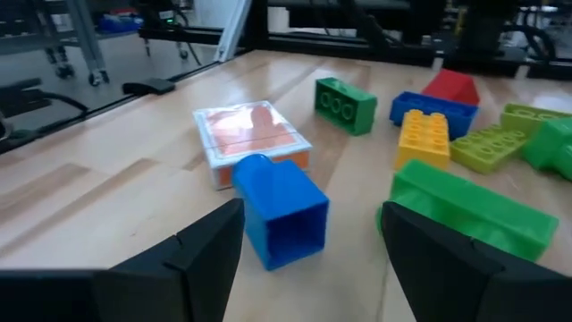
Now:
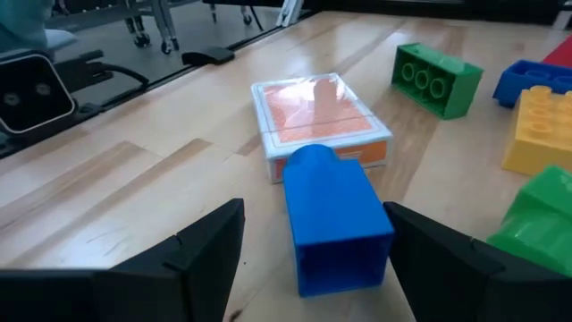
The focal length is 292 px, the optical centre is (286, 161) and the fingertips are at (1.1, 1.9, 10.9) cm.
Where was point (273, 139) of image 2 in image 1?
[216, 153]
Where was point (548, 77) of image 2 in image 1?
[422, 103]
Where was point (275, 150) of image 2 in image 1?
[219, 161]
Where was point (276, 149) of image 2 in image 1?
[220, 160]
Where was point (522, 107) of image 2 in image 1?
[404, 124]
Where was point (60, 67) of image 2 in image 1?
out of view
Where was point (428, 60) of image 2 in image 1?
[338, 90]
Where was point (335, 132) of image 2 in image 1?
[268, 146]
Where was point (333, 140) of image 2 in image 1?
[268, 151]
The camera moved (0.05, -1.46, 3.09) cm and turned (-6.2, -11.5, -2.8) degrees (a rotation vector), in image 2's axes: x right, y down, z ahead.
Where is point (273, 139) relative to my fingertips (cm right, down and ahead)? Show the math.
Same point in image 1: (216, 153)
Lens distortion: small
Without the rotation = (216, 153) rotated by (6.2, 11.5, 2.8) degrees = (277, 120)
Parallax in y = 120 − 139 = -19 px
Pixels from centre = 120 − 161 = -41 px
Depth = (focal length × move down − pixels from centre × move ahead) / parallax = (292 × (-1.46) − (-41) × 3.09) / (-19) = (-426.32 − (-126.69)) / (-19) = -299.63 / (-19) = 15.8 cm
Right of the camera = (x − centre x) × depth / focal length = (273 − 286) × 15.8 / 292 = -0.7 cm
Down from the camera = (y − centre y) × depth / focal length = (139 − 161) × 15.8 / 292 = -1.2 cm
From the fingertips = (right, down, depth) − fingertips = (-0.7, -1.2, 15.8) − (1.1, 1.9, 10.9) = (-1.8, -3.1, 4.9) cm
Would closing now pinch that exact spot? no
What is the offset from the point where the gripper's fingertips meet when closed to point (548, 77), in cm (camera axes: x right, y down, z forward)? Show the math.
Same point in image 1: (422, 103)
Lens distortion: small
Without the rotation = (422, 103) rotated by (6.2, 11.5, 2.8) degrees = (512, 69)
Parallax in x = 512 − 548 = -36 px
Pixels from centre = 512 − 286 = 226 px
Depth = (focal length × move right − pixels from centre × move ahead) / parallax = (292 × 0.05 − 226 × 3.09) / (-36) = (14.6 − 698.34) / (-36) = -683.74 / (-36) = 19.0 cm
Right of the camera ≈ 17.2 cm
Down from the camera ≈ -5.5 cm
From the fingertips = (right, down, depth) − fingertips = (17.2, -5.5, 19.0) − (1.1, 1.9, 10.9) = (16.1, -7.4, 8.1) cm
Would closing now pinch that exact spot? no
